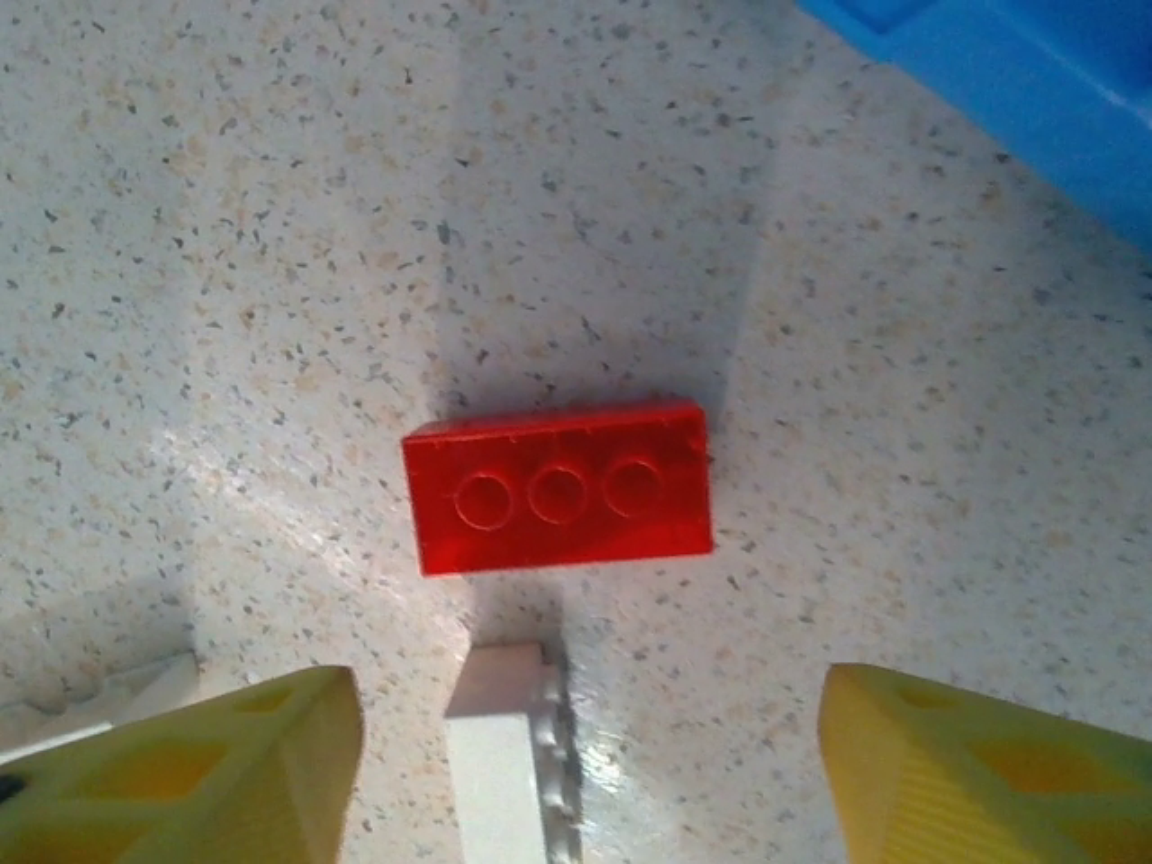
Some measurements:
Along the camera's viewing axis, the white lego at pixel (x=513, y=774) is 15.4cm out.
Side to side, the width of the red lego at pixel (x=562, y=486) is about 3.2cm.
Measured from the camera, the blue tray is 10.3cm away.
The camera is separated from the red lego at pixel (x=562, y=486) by 15.1cm.
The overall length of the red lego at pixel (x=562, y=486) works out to 6.3cm.
